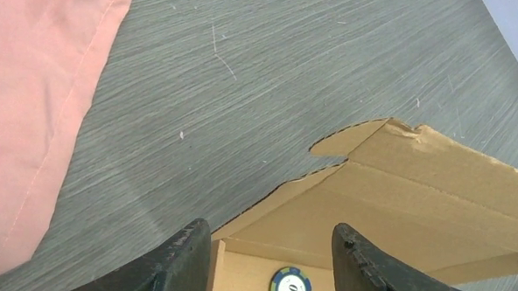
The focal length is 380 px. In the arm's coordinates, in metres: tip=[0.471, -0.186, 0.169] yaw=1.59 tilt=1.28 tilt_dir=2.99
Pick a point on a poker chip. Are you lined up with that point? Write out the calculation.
Poker chip: at (290, 283)
Going straight down, the gripper lands at: (171, 271)
Error right in the image ≈ 0.098 m
Error up in the image ≈ -0.004 m
Image right, in the arm's axes = (cos(yaw), sin(yaw)) = (cos(1.59), sin(1.59)) = (-0.019, 1.000)
Image up, in the arm's axes = (-sin(yaw), cos(yaw)) = (-1.000, -0.019)
Move = error right × image right + error up × image up = 0.098 × (-0.019, 1.000) + (-0.004) × (-1.000, -0.019) = (0.002, 0.098) m
Target = tip + move = (0.471, -0.186) + (0.002, 0.098) = (0.473, -0.088) m
Distance to move = √(0.002² + 0.098²) = 0.098 m
Lined up (within 0.02 m)? 0.098 ≥ 0.02, so no
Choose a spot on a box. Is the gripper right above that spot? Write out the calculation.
Box: at (503, 216)
Going straight down, the gripper lands at: (171, 271)
Error right in the image ≈ 0.144 m
Error up in the image ≈ 0.020 m
Image right, in the arm's axes = (cos(yaw), sin(yaw)) = (cos(1.59), sin(1.59)) = (-0.019, 1.000)
Image up, in the arm's axes = (-sin(yaw), cos(yaw)) = (-1.000, -0.019)
Move = error right × image right + error up × image up = 0.144 × (-0.019, 1.000) + 0.020 × (-1.000, -0.019) = (-0.023, 0.144) m
Target = tip + move = (0.471, -0.186) + (-0.023, 0.144) = (0.448, -0.042) m
Distance to move = √((-0.023)² + 0.144²) = 0.146 m
Lined up (within 0.02 m)? 0.146 ≥ 0.02, so no
